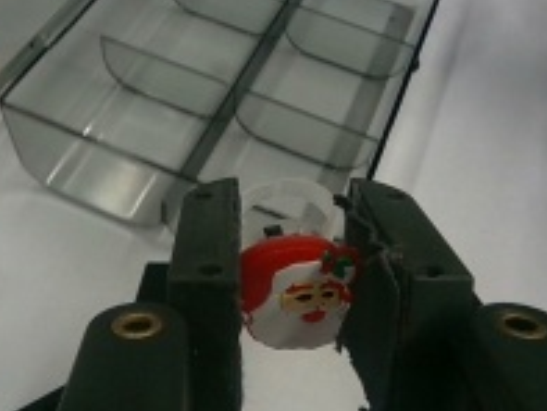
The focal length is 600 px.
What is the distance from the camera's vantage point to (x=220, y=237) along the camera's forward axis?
0.08 meters

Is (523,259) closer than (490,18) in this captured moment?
Yes

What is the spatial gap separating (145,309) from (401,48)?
22.9cm

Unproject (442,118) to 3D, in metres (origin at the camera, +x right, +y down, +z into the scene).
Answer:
(0.076, -0.040, 0.280)

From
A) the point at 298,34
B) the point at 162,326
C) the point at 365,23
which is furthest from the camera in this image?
the point at 365,23

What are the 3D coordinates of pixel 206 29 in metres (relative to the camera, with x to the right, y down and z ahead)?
(-0.032, -0.084, 0.285)

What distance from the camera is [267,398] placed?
198 mm

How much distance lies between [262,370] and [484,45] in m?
0.20

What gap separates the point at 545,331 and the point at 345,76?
0.738 feet

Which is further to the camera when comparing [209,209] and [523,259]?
[523,259]

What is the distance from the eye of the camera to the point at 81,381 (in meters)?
0.06

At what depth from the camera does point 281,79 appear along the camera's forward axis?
27.6 cm

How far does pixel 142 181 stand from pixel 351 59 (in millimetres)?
130

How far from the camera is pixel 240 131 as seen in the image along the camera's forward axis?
0.25m

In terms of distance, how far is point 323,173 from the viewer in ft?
0.81

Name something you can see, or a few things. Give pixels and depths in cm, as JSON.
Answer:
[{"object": "round red-and-white Santa token", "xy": [295, 290], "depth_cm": 9.0}]

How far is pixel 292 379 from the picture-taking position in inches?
7.97

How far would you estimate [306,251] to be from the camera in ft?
0.29
